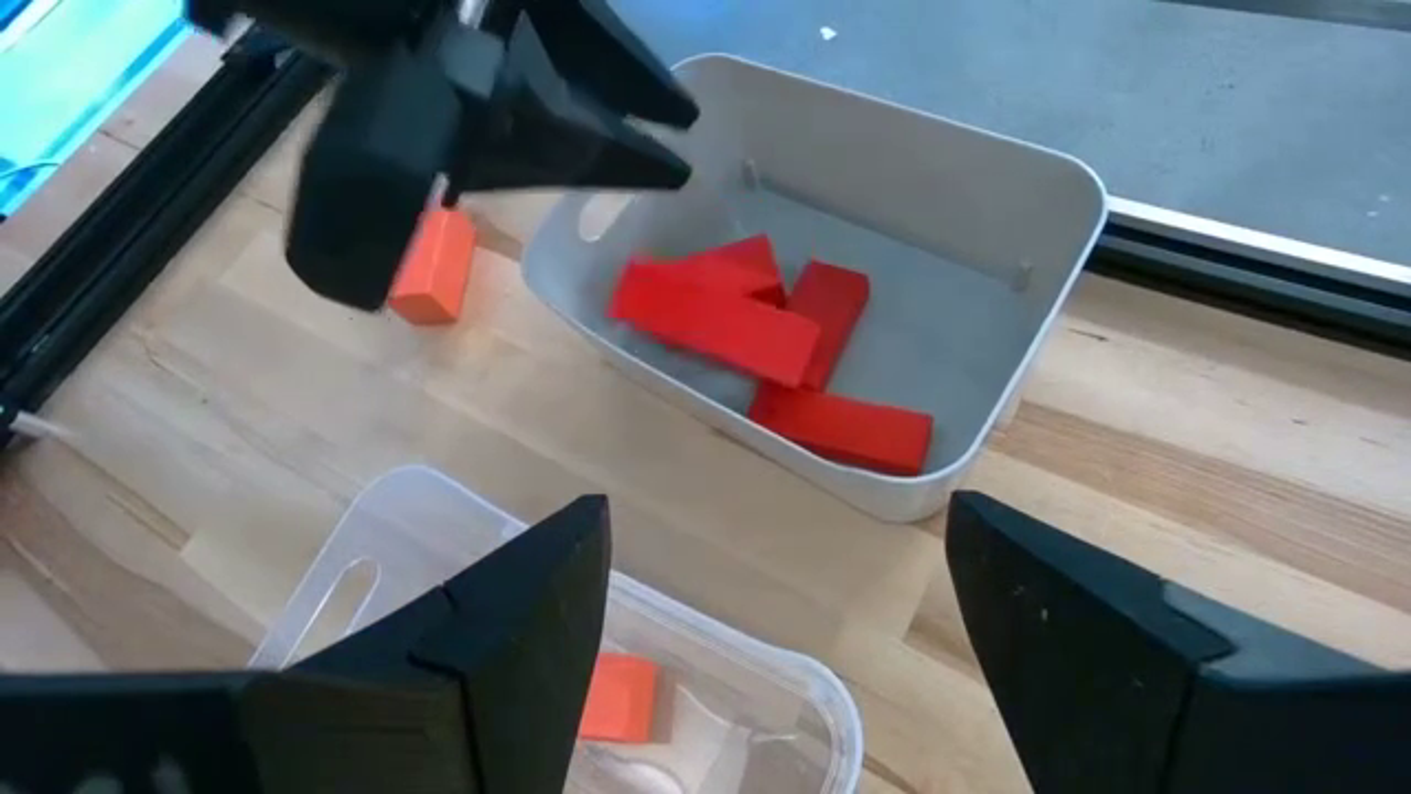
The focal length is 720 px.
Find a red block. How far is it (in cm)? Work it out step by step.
Pixel: (865, 433)
Endpoints: (750, 411), (927, 448)
Size in the image = sqrt((927 - 750)^2 + (448 - 411)^2) = 181 px
Real size ≈ 7.6 cm
Depth = focal length * real size / size in the image = 720 * 7.6 / 181 = 30.2 cm
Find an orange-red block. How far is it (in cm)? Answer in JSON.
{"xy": [830, 287], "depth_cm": 33.7}
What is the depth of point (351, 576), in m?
0.341
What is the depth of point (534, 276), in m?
0.297
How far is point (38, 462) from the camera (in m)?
0.425
